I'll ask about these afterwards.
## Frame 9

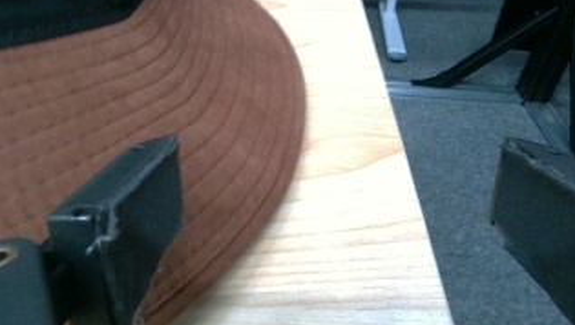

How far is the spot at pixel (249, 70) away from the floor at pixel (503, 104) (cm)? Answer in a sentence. That's roughly 124.2 cm.
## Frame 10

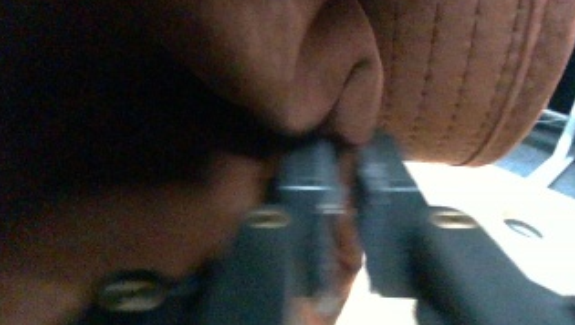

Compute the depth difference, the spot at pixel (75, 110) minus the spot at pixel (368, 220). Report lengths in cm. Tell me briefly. Something like 3.2 cm.
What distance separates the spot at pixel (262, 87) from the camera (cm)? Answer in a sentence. The camera is 8.0 cm from the spot at pixel (262, 87).
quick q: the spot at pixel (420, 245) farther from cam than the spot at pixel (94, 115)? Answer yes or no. No
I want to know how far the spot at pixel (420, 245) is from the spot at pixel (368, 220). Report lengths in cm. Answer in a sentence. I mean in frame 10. My estimate is 1.2 cm.
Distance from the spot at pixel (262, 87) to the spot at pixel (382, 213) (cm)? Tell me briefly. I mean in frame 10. ~3.5 cm
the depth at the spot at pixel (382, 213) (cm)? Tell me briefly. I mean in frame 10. 7.8 cm.
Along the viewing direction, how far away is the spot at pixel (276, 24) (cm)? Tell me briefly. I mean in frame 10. Roughly 7.5 cm.
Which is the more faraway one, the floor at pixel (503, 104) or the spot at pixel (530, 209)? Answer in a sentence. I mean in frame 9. The floor at pixel (503, 104) is the more distant one.
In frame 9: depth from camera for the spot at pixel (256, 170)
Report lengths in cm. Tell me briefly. Close to 16.5 cm.
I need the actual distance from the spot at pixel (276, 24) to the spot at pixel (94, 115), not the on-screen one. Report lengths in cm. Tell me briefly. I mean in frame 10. Close to 6.6 cm.
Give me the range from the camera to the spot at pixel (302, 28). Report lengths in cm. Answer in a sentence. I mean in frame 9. I'd say 28.3 cm.
